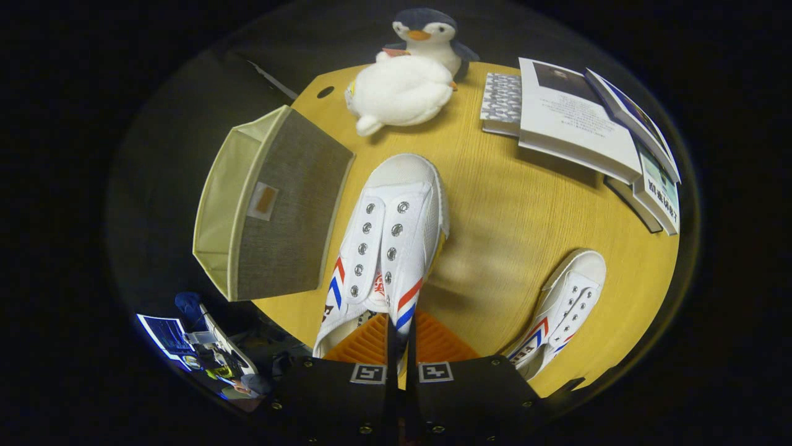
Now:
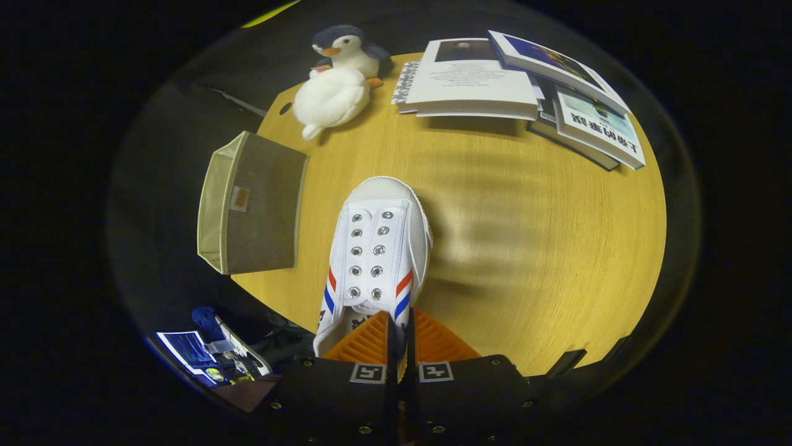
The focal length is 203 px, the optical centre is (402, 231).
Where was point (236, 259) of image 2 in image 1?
[250, 284]
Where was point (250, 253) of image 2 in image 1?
[269, 276]
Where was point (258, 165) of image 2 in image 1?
[296, 157]
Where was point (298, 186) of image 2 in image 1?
[338, 192]
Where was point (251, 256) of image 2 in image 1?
[269, 280]
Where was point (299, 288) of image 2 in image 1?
[319, 314]
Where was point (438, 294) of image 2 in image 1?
[494, 343]
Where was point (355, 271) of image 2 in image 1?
moved
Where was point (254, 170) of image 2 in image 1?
[289, 163]
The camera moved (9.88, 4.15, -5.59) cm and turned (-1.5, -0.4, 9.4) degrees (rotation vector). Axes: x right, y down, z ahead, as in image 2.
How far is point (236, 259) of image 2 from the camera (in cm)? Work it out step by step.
Match in image 1: (250, 284)
Lens distortion: too large to triangulate
Estimated depth ≈ 23.5 cm
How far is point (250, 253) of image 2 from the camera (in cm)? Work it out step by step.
Match in image 1: (269, 276)
Lens distortion: too large to triangulate
Estimated depth ≈ 26.3 cm
